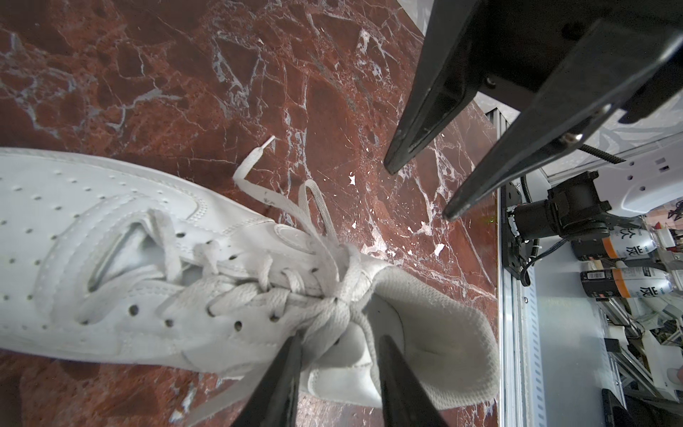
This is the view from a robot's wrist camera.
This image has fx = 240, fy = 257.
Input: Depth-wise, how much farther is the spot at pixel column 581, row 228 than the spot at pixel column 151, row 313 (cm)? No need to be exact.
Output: around 28 cm
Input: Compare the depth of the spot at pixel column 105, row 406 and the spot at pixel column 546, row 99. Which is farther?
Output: the spot at pixel column 105, row 406
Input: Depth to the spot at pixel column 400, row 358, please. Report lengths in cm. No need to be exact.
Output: around 8 cm
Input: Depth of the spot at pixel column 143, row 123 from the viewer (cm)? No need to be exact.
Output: around 17 cm
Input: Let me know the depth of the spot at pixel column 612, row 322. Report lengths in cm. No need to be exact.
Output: around 71 cm
